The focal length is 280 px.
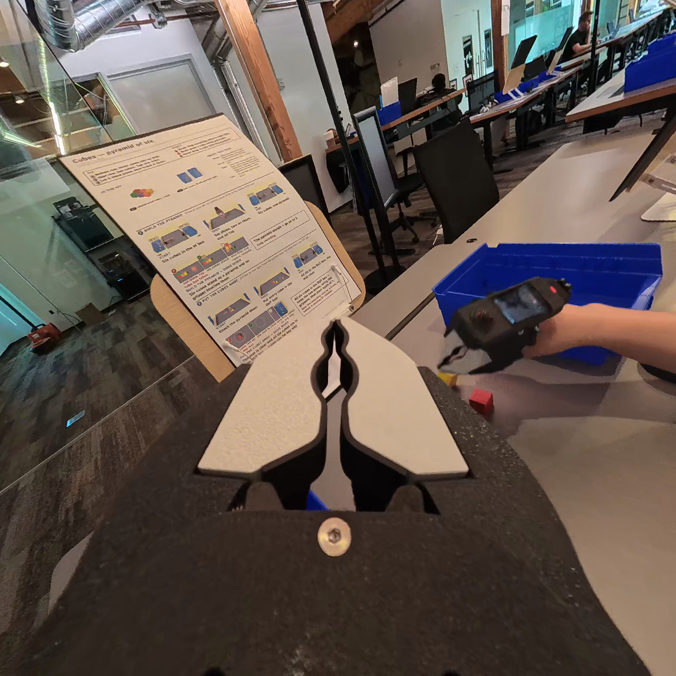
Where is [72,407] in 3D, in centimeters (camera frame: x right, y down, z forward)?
(-261.5, 68.8, 279.2)

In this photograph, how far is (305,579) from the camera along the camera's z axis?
0.04 meters

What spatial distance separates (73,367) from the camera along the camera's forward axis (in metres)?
3.78

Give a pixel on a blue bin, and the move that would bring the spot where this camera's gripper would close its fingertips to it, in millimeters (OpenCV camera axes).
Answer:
[549,265], offset (431, -140, 432)

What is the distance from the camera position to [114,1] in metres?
2.35

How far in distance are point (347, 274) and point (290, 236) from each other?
0.439 ft

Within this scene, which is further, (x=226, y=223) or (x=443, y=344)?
(x=443, y=344)

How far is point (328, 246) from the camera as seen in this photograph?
55.4 centimetres

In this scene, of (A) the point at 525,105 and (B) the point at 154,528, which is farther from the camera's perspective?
(A) the point at 525,105

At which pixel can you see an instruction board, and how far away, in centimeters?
(205, 233), 44.9 centimeters

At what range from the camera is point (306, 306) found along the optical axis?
1.702 feet

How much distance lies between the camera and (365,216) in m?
2.14

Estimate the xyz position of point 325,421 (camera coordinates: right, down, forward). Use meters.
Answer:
(-0.003, 0.023, 0.077)

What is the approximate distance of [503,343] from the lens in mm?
330

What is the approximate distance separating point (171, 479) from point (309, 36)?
229.3cm

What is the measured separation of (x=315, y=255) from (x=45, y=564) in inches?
82.05

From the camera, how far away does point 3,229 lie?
4537 mm

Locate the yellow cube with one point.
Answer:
(448,378)

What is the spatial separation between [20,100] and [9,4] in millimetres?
1811

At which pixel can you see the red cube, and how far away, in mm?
(481, 401), 427 mm
